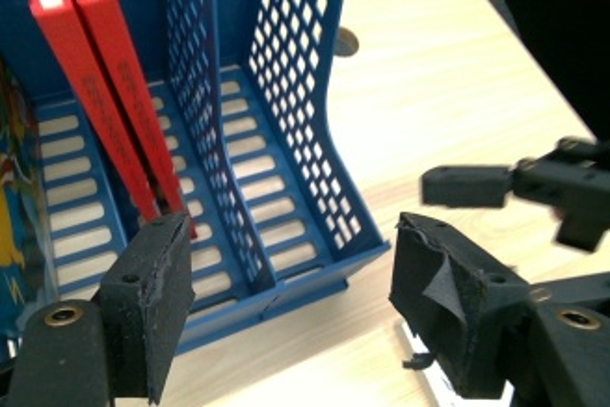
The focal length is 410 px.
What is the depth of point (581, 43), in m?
1.036
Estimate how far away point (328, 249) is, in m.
0.367
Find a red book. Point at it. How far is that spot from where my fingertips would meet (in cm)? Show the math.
Where the fingertips would meet: pixel (293, 249), depth ≈ 11.4 cm
Red book: pixel (69, 30), depth ≈ 12.3 cm
Forward = object depth − fingertip depth = 12.3 − 11.4 = 0.9 cm
Right of the fingertips ≈ -6.8 cm
Down from the fingertips ≈ -6.7 cm
Straight-line distance = √(forward² + right² + down²) = √(0.9² + (-6.8)² + (-6.7)²) = 9.6 cm
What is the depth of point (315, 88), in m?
0.305
